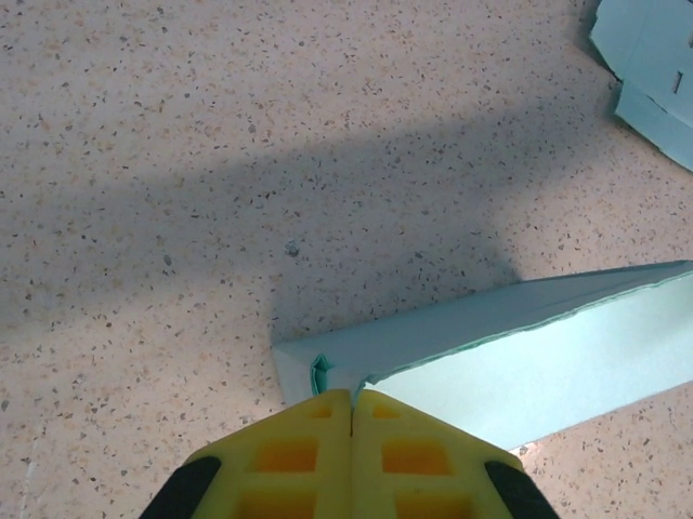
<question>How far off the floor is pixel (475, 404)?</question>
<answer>4.3 in</answer>
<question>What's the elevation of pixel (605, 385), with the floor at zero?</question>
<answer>4.2 in</answer>
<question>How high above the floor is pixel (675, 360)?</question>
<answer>4.2 in</answer>
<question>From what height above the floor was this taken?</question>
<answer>8.9 in</answer>
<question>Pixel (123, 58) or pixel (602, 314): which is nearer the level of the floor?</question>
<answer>pixel (123, 58)</answer>
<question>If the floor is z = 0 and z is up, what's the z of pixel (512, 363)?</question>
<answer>4.4 in</answer>
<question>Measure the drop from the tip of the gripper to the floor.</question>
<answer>5.2 in</answer>
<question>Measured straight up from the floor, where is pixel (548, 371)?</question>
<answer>4.3 in</answer>
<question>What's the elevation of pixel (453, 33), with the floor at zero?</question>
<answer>0.0 in</answer>
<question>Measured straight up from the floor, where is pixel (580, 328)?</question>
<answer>4.4 in</answer>
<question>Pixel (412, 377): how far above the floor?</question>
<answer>4.5 in</answer>
